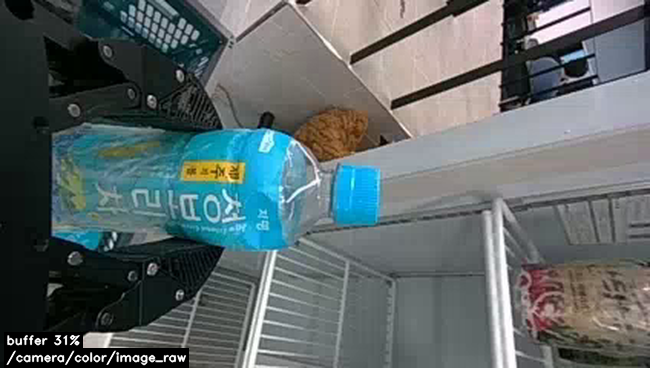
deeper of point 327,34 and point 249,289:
Point 327,34.
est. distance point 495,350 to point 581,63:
12.7 ft.
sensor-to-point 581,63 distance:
10.3 ft.
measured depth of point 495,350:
0.8 ft.
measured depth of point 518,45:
12.5 ft.
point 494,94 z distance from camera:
9.8 ft.
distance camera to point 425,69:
5.8 ft.
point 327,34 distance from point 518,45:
12.0 ft.
